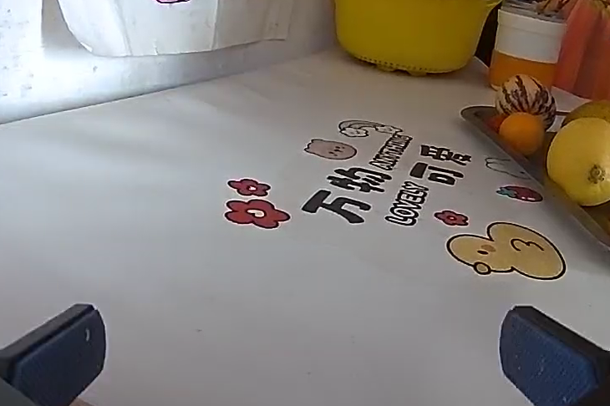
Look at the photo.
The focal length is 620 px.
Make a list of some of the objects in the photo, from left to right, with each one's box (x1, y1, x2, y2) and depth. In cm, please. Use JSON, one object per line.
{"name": "striped pepino melon", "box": [496, 74, 557, 129], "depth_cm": 48.5}
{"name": "orange fruit", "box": [498, 113, 546, 156], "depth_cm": 44.4}

